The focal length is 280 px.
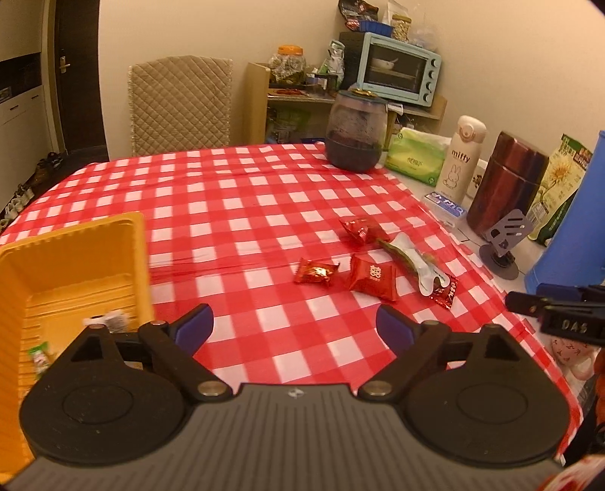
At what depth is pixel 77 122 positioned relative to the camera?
2.147m

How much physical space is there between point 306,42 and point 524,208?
48.56 inches

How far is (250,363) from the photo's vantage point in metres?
0.231

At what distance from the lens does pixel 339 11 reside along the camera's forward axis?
1.065 meters

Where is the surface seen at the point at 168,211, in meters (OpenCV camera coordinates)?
(-0.190, -0.040, 0.396)

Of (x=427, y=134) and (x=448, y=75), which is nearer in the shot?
(x=427, y=134)

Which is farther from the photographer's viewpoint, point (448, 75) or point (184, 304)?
point (448, 75)

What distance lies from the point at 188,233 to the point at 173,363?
0.313 m

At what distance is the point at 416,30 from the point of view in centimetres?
98.3

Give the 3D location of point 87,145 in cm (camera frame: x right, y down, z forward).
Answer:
(-226.8, -100.9, 234.8)

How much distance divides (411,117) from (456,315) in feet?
3.919

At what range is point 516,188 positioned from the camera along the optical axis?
14.37 inches

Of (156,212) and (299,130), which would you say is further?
(299,130)

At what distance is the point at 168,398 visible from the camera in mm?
52

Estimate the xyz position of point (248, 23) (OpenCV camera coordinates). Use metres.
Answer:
(-0.213, -0.992, 1.009)

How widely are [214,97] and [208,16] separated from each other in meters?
0.444

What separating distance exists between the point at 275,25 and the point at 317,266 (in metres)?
1.272

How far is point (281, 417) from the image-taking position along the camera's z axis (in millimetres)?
50

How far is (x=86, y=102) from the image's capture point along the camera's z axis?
205.9 centimetres

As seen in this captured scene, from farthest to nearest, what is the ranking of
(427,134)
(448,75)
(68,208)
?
(448,75) → (427,134) → (68,208)

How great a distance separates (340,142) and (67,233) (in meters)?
0.490

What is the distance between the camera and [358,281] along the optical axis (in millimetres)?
301

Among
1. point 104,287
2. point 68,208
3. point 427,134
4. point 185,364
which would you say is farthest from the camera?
point 427,134
